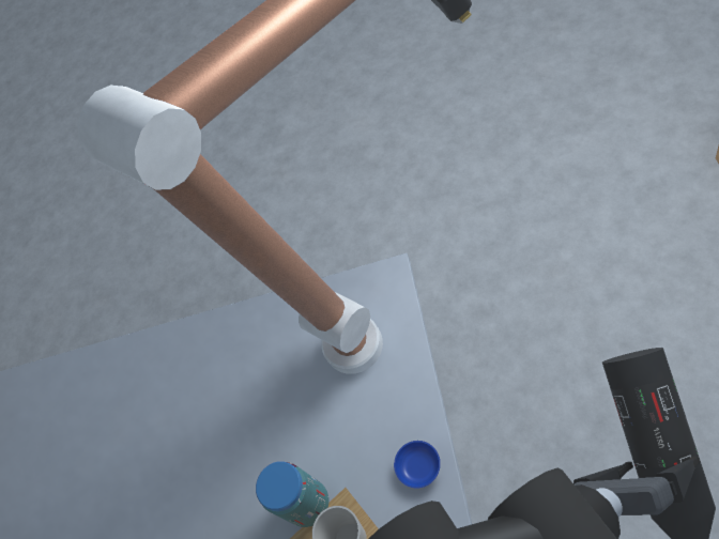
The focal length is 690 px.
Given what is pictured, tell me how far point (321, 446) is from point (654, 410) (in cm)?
59.1

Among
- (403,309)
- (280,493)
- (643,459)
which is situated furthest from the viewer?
(403,309)

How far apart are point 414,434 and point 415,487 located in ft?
0.326

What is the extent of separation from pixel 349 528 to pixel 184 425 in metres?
0.409

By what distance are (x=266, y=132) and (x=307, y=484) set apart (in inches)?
67.75

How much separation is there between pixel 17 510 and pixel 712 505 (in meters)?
1.272

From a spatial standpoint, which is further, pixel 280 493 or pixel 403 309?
pixel 403 309

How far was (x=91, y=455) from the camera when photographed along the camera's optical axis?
1415mm

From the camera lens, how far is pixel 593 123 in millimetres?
2208

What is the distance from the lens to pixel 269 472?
1.134 metres

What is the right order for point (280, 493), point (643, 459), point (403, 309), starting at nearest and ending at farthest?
point (643, 459), point (280, 493), point (403, 309)

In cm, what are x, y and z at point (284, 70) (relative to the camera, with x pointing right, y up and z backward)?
(-29.9, 79.0, -273.8)

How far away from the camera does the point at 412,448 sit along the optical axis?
4.032 ft

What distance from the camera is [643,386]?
0.981 m

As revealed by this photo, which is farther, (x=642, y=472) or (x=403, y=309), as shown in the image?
(x=403, y=309)

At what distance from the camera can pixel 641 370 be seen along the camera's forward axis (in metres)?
0.983

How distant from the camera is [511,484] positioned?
5.726 feet

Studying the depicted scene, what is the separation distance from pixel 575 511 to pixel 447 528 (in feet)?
0.470

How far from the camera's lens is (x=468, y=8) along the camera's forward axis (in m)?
1.133

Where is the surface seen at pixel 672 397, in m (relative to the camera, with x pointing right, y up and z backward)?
(0.442, -0.181, -0.982)

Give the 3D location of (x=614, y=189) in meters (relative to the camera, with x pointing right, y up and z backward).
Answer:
(0.760, 0.238, -2.071)

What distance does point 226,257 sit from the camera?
2.358 m

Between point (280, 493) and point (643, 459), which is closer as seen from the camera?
point (643, 459)
